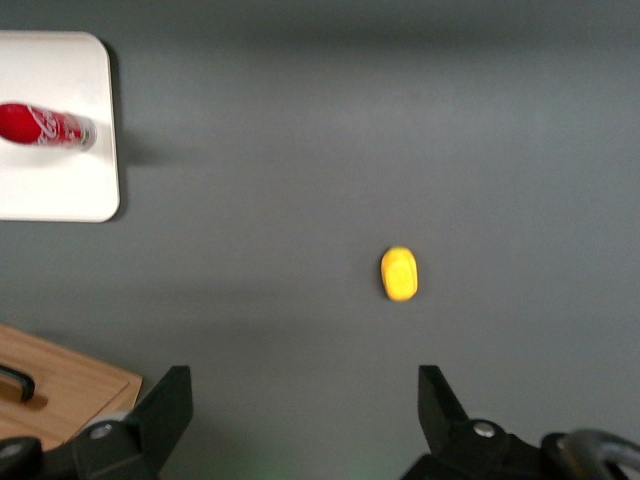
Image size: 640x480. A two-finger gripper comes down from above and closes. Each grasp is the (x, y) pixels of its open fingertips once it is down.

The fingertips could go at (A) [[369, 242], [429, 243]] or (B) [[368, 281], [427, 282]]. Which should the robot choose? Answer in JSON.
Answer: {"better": "B", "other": "slips"}

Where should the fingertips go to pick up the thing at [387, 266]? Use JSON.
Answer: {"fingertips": [[374, 276], [420, 266]]}

